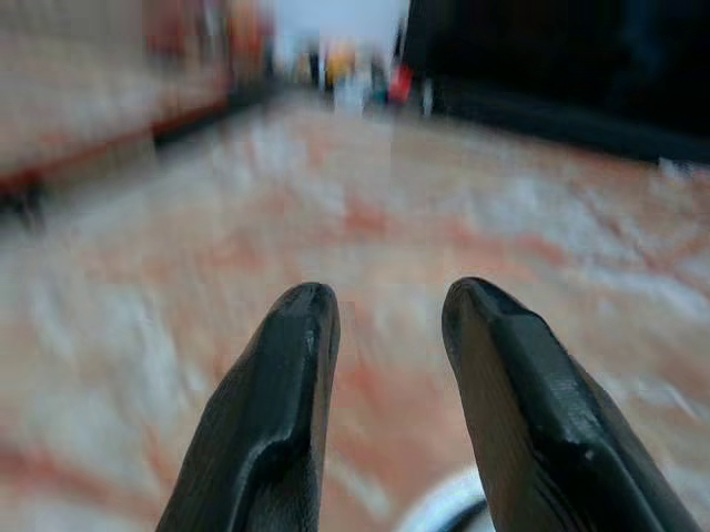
Question: Depth reading at the surface at (x=68, y=353)? Tell me briefly.
Answer: The depth of the surface at (x=68, y=353) is 27.9 cm.

Question: Camera distance of the surface at (x=123, y=481)? Tell me briefly.
Answer: The surface at (x=123, y=481) sits 21.8 cm from the camera.

Question: Can you tell me whether the surface at (x=105, y=421) or the surface at (x=261, y=186) is closer to the camera? Answer in a sentence.
Answer: Weighing the surface at (x=105, y=421) against the surface at (x=261, y=186) for camera distance, the nearer is the surface at (x=105, y=421).

Question: Looking at this photo, what's the depth of the surface at (x=50, y=409)? Answer in a sentence.
Answer: The surface at (x=50, y=409) appears at a camera distance of 24.5 cm.

Question: Between the surface at (x=650, y=409) and the surface at (x=54, y=471), which is further from where the shot was taken? Answer in a sentence.
Answer: Measured from the camera, the farther of the surface at (x=54, y=471) and the surface at (x=650, y=409) is the surface at (x=650, y=409).

